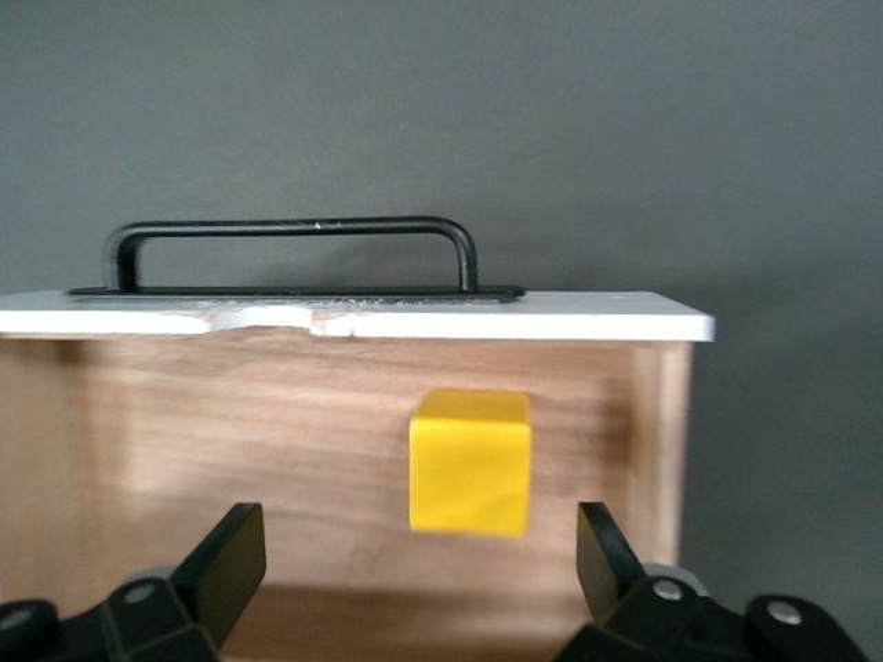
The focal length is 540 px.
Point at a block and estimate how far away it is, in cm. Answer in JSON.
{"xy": [471, 435], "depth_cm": 20.1}
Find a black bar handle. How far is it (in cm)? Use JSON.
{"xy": [120, 255], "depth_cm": 22.3}
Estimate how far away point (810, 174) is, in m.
0.331
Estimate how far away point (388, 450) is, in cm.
26.5
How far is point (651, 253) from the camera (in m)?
0.351
